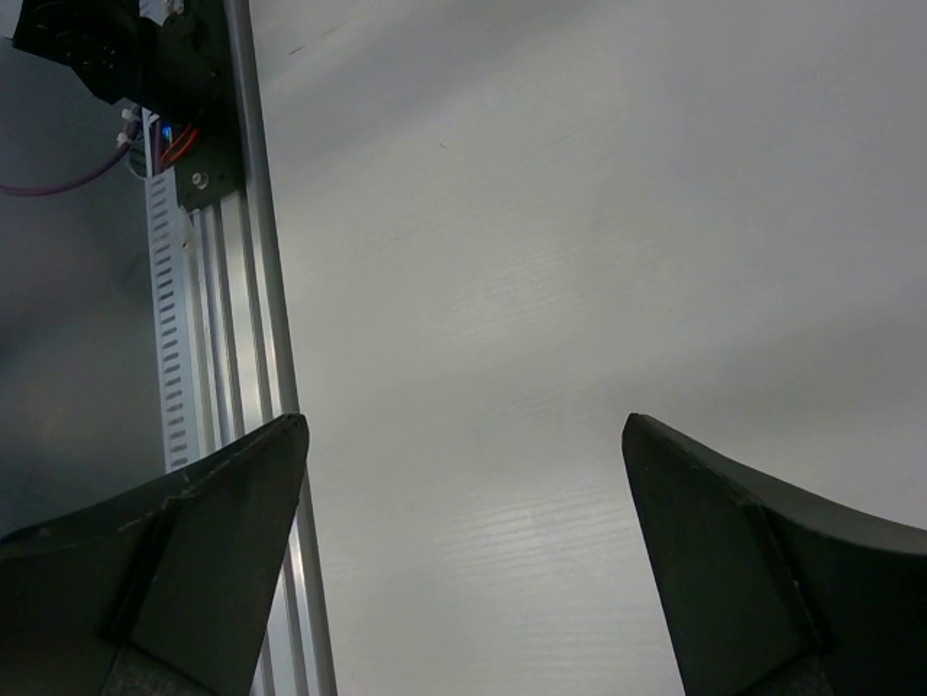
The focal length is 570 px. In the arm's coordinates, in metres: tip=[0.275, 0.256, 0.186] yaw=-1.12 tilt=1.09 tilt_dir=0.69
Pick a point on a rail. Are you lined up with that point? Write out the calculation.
Rail: pixel (239, 363)
Where the gripper would land if lowered vertically: (601, 439)
Gap right in the image ≈ -0.274 m
Gap up in the image ≈ 0.061 m
Image right, in the arm's axes = (cos(yaw), sin(yaw)) = (cos(-1.12), sin(-1.12)) = (0.436, -0.900)
Image up, in the arm's axes = (-sin(yaw), cos(yaw)) = (0.900, 0.436)
Move = gap right * image right + gap up * image up = -0.274 * (0.436, -0.900) + 0.061 * (0.900, 0.436) = (-0.065, 0.273) m
Target = tip + move = (0.275, 0.256) + (-0.065, 0.273) = (0.210, 0.529) m
Distance to move = sqrt((-0.065)^2 + 0.273^2) = 0.281 m
Lined up (within 0.02 m)? 0.281 >= 0.02, so no
